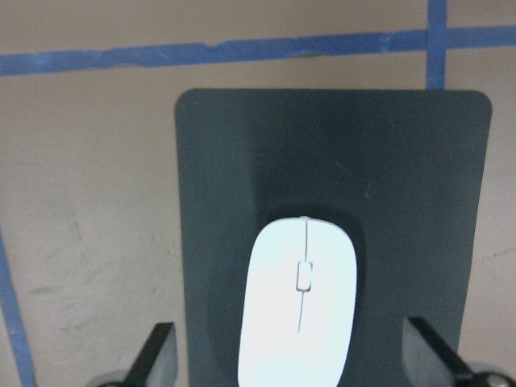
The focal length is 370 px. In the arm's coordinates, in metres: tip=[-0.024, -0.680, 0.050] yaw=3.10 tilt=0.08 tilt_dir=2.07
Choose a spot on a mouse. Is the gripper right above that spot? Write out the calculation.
Mouse: pixel (300, 298)
Where the gripper would land: (281, 301)
Offset right in the picture ≈ 0.009 m
Offset up in the picture ≈ 0.000 m
Picture right, in the arm's axes = (cos(yaw), sin(yaw)) = (cos(3.10), sin(3.10)) = (-0.999, 0.042)
Picture up, in the arm's axes = (-sin(yaw), cos(yaw)) = (-0.042, -0.999)
Move = offset right × picture right + offset up × picture up = 0.009 × (-0.999, 0.042) + 0.000 × (-0.042, -0.999) = (-0.009, 0.000) m
Goal = tip + move = (-0.024, -0.680) + (-0.009, 0.000) = (-0.033, -0.680) m
Length of the move = √((-0.009)² + 0.000²) = 0.009 m
Lined up (within 0.02 m)? 0.009 < 0.02, so yes
